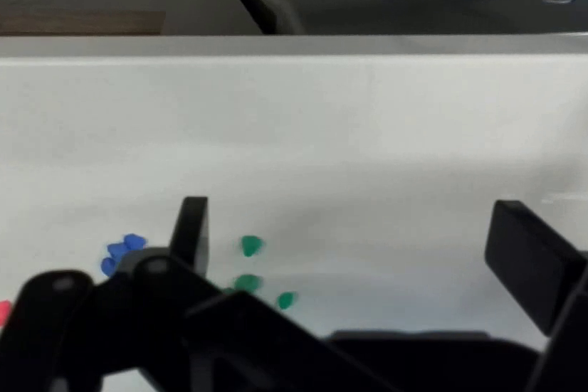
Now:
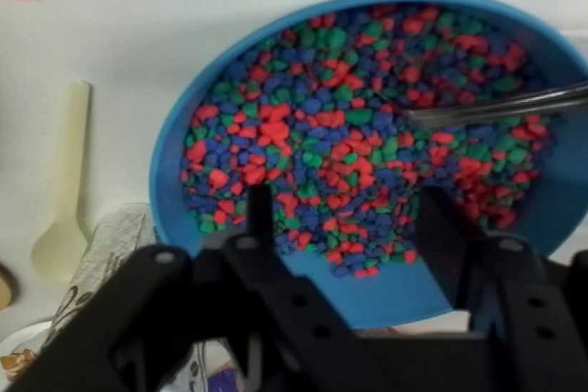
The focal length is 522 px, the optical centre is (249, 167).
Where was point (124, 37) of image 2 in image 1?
hidden
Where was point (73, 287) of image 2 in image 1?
out of view
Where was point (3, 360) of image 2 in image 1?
out of view
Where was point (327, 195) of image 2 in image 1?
out of view
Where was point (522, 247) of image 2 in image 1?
on the gripper
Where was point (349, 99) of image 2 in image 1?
out of view
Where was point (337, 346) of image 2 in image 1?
on the gripper
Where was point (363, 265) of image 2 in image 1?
out of view
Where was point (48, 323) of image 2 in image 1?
out of view
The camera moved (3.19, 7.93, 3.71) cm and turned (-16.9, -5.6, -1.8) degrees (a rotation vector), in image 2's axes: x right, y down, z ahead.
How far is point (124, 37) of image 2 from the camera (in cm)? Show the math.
Match in image 1: hidden, so can't triangulate
Estimated depth ≈ 23.1 cm
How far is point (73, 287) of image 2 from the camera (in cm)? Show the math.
Match in image 1: out of view, so can't triangulate
Estimated depth ≈ 25.4 cm
